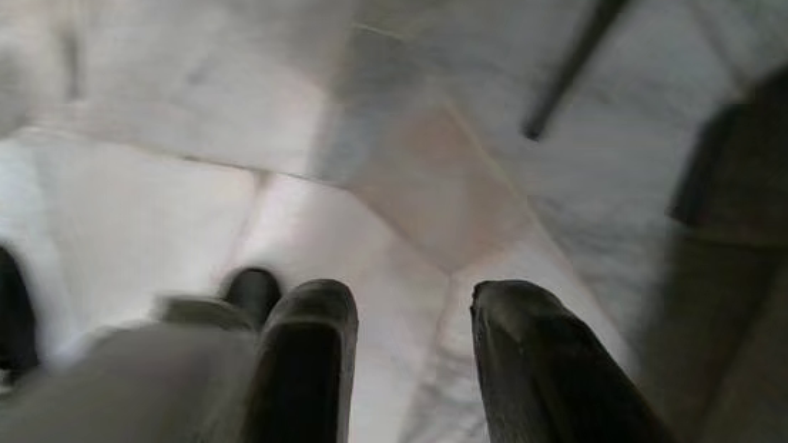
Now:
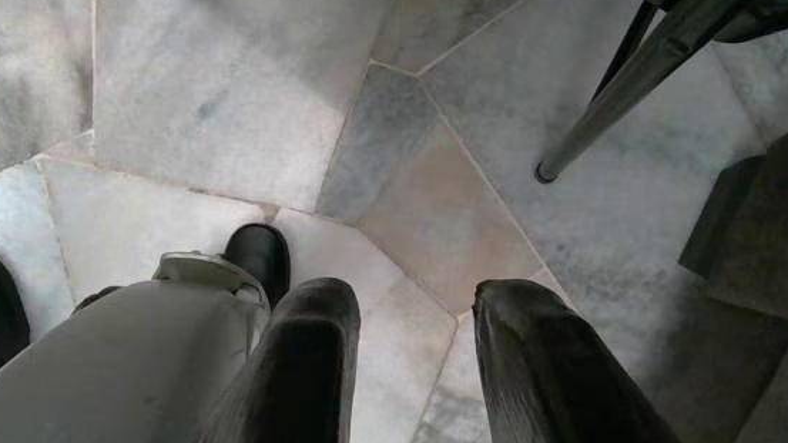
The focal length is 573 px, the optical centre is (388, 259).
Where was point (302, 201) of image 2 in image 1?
[294, 165]
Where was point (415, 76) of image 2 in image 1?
[401, 38]
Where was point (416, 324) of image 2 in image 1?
[413, 284]
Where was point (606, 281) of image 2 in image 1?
[598, 235]
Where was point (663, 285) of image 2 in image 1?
[653, 236]
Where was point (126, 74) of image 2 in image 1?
[113, 44]
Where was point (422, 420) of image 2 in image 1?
[423, 382]
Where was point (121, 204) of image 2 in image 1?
[113, 174]
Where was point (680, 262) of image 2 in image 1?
[668, 214]
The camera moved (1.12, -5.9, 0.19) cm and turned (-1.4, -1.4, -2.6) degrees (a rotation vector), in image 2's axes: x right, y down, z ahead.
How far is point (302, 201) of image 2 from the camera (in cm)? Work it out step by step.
In image 1: (294, 165)
Lens distortion: small
Corrected for the turn = (294, 165) rotated by (1.4, 1.4, 2.6) degrees = (313, 147)
Parallax in y = 147 - 201 = -54 px
Pixels from centre = 147 - 259 = -112 px
Depth = (focal length * move down - pixels from centre * move ahead) / parallax = (573 * (-5.9) - (-112) * 0.19) / (-54) = (-3380.7 - (-21.28)) / (-54) = -3359.42 / (-54) = 62.2 cm
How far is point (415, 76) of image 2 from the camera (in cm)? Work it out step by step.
In image 1: (401, 38)
Lens distortion: small
Corrected for the turn = (401, 38) rotated by (1.4, 1.4, 2.6) degrees = (426, 23)
Parallax in y = 23 - 76 = -53 px
Pixels from centre = 23 - 259 = -236 px
Depth = (focal length * move down - pixels from centre * move ahead) / parallax = (573 * (-5.9) - (-236) * 0.19) / (-53) = (-3380.7 - (-44.84)) / (-53) = -3335.86 / (-53) = 62.9 cm
